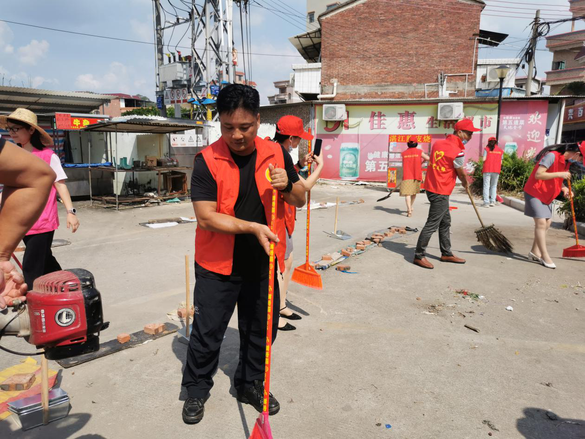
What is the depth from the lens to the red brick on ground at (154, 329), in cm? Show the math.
Opposite edges: (143, 330), (164, 327)
Physical size parallel to the image plane: about 20.1 cm
Apparent size = sqrt((164 - 143)^2 + (330 - 327)^2) = 21 px
Focal length: about 400 px
Distance = focal length * physical size / apparent size = 400 * 20.1 / 21 = 382.9 cm
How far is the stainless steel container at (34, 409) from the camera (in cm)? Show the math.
Opposite edges: (10, 411), (67, 393)
Physical size parallel to the image plane: about 38.4 cm
Apparent size = sqrt((67 - 10)^2 + (411 - 393)^2) = 60 px
Distance = focal length * physical size / apparent size = 400 * 38.4 / 60 = 256.0 cm
